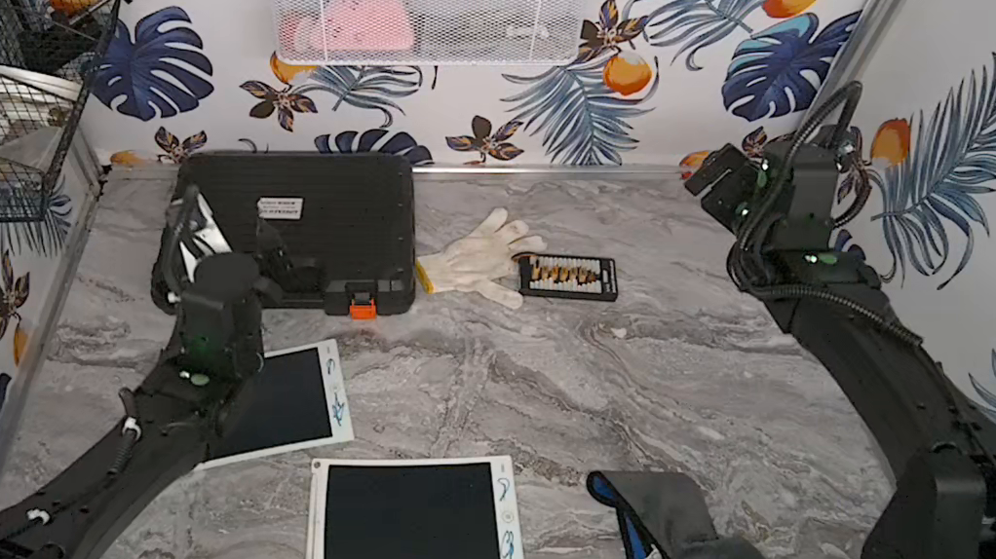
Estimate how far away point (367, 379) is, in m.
0.996
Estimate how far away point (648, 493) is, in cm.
87.6
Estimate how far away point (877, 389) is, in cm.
51.9
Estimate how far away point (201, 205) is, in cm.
72.2
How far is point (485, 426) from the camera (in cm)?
95.3
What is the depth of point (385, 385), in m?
0.991
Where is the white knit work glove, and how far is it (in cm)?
(483, 260), 112.1 cm
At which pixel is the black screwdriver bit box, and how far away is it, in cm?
(595, 279), 108.4 cm
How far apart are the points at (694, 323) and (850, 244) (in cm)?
28.9
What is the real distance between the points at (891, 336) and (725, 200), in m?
0.271
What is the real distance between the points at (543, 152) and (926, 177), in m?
0.546
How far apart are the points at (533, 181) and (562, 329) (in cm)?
29.7
